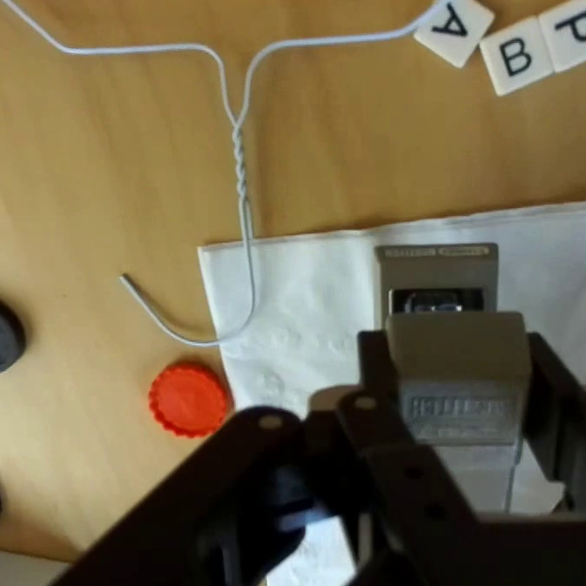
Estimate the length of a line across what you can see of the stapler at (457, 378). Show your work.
Actual size ≈ 2.9 cm
Opposite edges: (399, 380), (530, 377)
Apparent size = √((530 - 399)² + (380 - 377)²) = 131 px
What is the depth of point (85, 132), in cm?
23.4
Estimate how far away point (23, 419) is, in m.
0.280
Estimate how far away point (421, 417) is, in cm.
14.6
